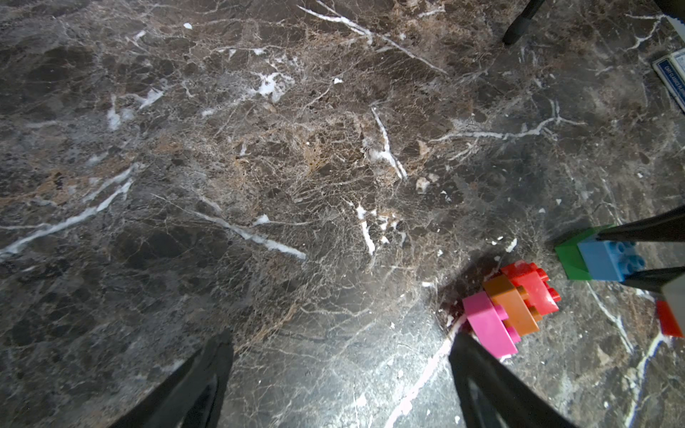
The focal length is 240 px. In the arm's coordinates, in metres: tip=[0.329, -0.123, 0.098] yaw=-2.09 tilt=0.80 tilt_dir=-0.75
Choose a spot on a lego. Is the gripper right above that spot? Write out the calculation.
Lego: pixel (503, 291)
Going straight down, the gripper lands at: (311, 319)
Offset right in the picture: about 0.141 m
Offset up in the picture: about 0.017 m
Picture right, in the arm's axes = (cos(yaw), sin(yaw)) = (cos(-2.09), sin(-2.09)) = (-0.496, -0.868)
Picture up, in the arm's axes = (-sin(yaw), cos(yaw)) = (0.868, -0.496)
Move = offset right * picture right + offset up * picture up = 0.141 * (-0.496, -0.868) + 0.017 * (0.868, -0.496) = (-0.055, -0.131) m
Target = tip + move = (0.329, -0.123) + (-0.055, -0.131) = (0.274, -0.254) m
Length of the move = sqrt((-0.055)^2 + (-0.131)^2) = 0.142 m
Lined up (within 0.02 m)? 0.142 >= 0.02, so no
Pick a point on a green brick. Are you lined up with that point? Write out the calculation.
Green brick: pixel (567, 250)
Going straight down, the gripper lands at: (311, 319)
Offset right in the picture: about 0.242 m
Offset up in the picture: about 0.051 m
Picture right, in the arm's axes = (cos(yaw), sin(yaw)) = (cos(-2.09), sin(-2.09)) = (-0.496, -0.868)
Picture up, in the arm's axes = (-sin(yaw), cos(yaw)) = (0.868, -0.496)
Move = offset right * picture right + offset up * picture up = 0.242 * (-0.496, -0.868) + 0.051 * (0.868, -0.496) = (-0.076, -0.235) m
Target = tip + move = (0.329, -0.123) + (-0.076, -0.235) = (0.253, -0.358) m
Length of the move = sqrt((-0.076)^2 + (-0.235)^2) = 0.247 m
Lined up (within 0.02 m)? 0.247 >= 0.02, so no
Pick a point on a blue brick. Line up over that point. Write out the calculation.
Blue brick: pixel (612, 259)
Going straight down, the gripper lands at: (311, 319)
Offset right in the picture: about 0.239 m
Offset up in the picture: about 0.039 m
Picture right, in the arm's axes = (cos(yaw), sin(yaw)) = (cos(-2.09), sin(-2.09)) = (-0.496, -0.868)
Picture up, in the arm's axes = (-sin(yaw), cos(yaw)) = (0.868, -0.496)
Move = offset right * picture right + offset up * picture up = 0.239 * (-0.496, -0.868) + 0.039 * (0.868, -0.496) = (-0.085, -0.227) m
Target = tip + move = (0.329, -0.123) + (-0.085, -0.227) = (0.244, -0.350) m
Length of the move = sqrt((-0.085)^2 + (-0.227)^2) = 0.242 m
Lined up before moving (within 0.02 m)? 0.242 >= 0.02, so no
